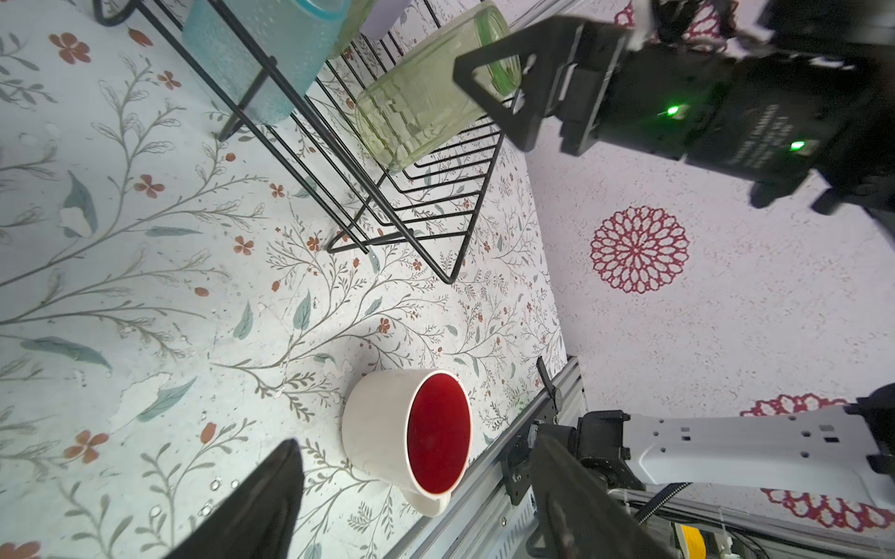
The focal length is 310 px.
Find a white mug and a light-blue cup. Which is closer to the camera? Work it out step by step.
White mug: at (408, 412), depth ≈ 21.8 cm
Light-blue cup: at (293, 28), depth ≈ 16.9 cm
Comparison: 16.9 < 21.8
Closer to the camera: light-blue cup
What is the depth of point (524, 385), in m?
0.529
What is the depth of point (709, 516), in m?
0.620
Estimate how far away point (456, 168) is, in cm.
45.3
